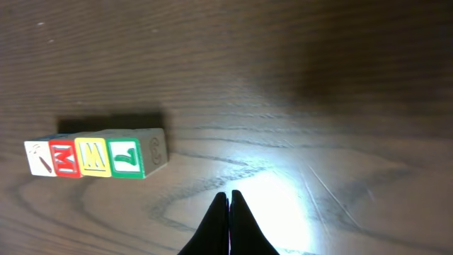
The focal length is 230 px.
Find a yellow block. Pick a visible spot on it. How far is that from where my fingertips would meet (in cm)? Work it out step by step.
Where the fingertips would meet: at (223, 210), depth: about 9.5 cm
Yellow block: at (90, 146), depth: about 16.9 cm
Forward = object depth - fingertip depth = 16.9 - 9.5 = 7.4 cm
Right of the fingertips: about -9.9 cm
Down from the fingertips: about -2.0 cm
Total distance = sqrt(forward^2 + right^2 + down^2) = sqrt(7.4^2 + (-9.9)^2 + (-2.0)^2) = 12.5 cm
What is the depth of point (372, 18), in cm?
12.3
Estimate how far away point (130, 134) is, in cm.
16.7
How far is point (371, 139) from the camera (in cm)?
13.4
